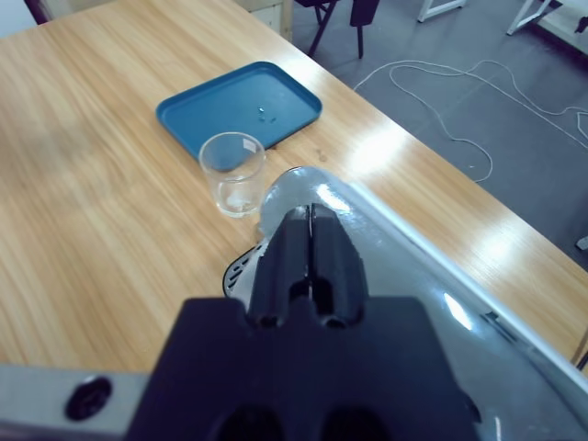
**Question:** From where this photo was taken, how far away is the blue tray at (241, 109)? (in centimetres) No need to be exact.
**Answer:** 45

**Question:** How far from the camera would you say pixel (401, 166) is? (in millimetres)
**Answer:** 437

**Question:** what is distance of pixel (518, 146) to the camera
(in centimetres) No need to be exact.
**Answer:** 165

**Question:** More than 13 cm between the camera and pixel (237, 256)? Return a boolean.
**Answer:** true

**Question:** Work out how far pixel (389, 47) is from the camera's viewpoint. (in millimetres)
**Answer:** 1976

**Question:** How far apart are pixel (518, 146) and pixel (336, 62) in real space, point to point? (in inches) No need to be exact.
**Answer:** 50

